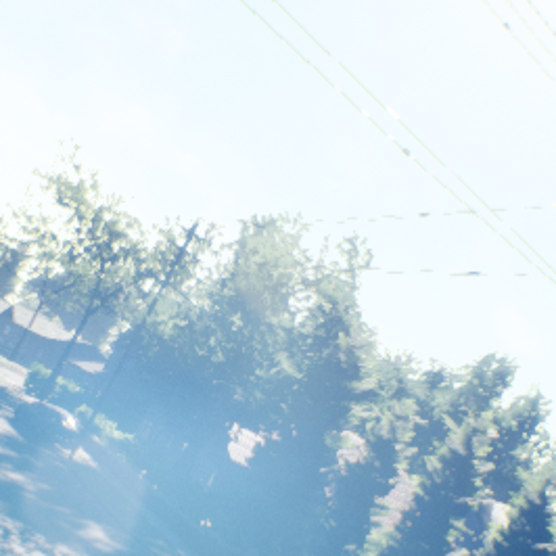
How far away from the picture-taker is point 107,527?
19493mm

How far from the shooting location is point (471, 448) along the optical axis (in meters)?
31.2

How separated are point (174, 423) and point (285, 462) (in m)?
23.9

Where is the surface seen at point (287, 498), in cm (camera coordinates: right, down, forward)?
(28, 878, 2561)

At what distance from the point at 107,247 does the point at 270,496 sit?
111 ft

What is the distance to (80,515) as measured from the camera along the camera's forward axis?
63.2ft

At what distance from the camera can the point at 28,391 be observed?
162 ft

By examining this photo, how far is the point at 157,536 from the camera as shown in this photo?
21.8 metres

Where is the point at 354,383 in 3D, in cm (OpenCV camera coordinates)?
(287, 434, 2673)

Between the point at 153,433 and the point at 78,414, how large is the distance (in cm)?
1457

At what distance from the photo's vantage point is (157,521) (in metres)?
24.6

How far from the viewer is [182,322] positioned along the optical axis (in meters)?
35.6

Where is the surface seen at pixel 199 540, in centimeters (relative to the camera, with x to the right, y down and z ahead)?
(-290, 958, 2302)

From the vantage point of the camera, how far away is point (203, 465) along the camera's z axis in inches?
1641

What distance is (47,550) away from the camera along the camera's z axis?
14103mm

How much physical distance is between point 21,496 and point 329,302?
18.0m
